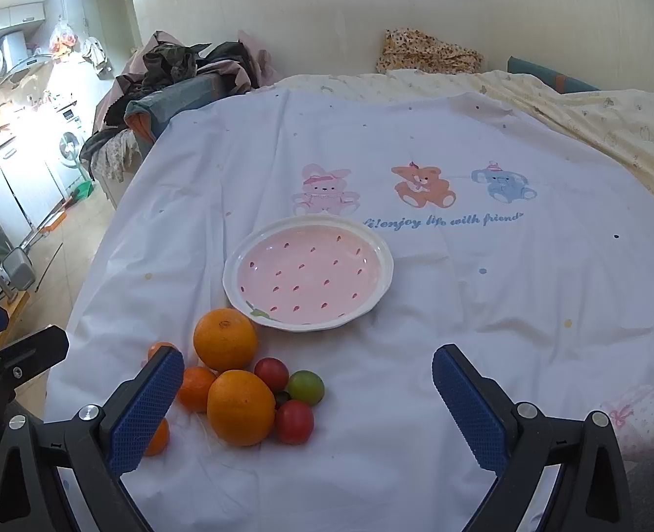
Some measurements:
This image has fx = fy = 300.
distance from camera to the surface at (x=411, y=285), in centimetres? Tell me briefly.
Around 33.4 cm.
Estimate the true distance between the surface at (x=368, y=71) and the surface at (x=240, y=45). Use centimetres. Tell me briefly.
72.9 cm or so.
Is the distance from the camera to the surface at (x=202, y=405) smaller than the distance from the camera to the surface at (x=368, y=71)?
Yes.
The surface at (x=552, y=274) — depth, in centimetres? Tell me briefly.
Roughly 31.2 cm.
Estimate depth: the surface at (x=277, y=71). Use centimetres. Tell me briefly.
Looks like 139.0 cm.
